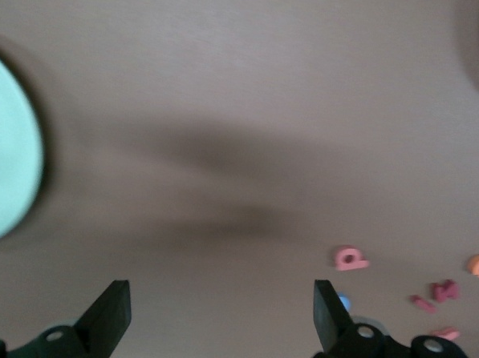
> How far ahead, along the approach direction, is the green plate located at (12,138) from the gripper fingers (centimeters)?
approx. 10.3 centimeters
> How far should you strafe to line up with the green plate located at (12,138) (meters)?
0.184 meters left
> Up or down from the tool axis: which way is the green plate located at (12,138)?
up
